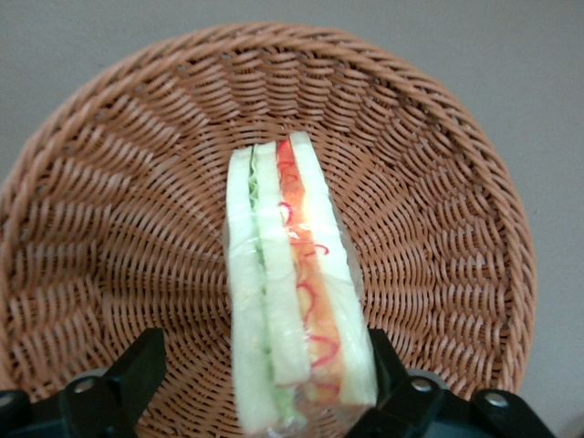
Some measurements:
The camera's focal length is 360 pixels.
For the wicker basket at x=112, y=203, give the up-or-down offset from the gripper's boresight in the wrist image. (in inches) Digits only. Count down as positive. -2.2
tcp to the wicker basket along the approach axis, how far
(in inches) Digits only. 2.4
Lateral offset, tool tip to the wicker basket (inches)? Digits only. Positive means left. 3.9
